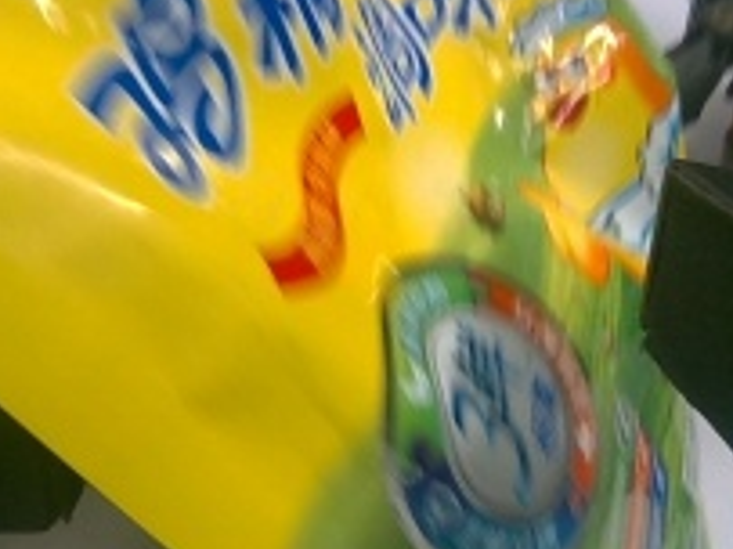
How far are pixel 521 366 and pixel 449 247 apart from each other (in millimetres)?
19

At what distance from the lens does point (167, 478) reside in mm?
79

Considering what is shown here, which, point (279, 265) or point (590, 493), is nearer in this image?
point (279, 265)

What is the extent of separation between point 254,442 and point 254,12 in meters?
0.052

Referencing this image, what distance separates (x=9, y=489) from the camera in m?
0.082

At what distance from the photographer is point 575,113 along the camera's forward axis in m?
0.142

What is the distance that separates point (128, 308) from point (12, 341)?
0.036 feet

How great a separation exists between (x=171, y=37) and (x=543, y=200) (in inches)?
2.70

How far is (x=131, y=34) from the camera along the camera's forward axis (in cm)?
8.5

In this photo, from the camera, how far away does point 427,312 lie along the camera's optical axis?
10.1 cm

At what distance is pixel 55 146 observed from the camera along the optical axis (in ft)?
0.252

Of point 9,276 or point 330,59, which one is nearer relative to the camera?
point 9,276

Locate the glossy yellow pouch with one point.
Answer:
(178,229)

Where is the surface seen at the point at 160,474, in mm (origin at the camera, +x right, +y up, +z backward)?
(-21, -20, -79)

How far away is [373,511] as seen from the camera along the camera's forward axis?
0.092m

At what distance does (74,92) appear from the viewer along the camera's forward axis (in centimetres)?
8.0

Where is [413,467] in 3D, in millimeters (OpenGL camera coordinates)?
(6, -23, -96)
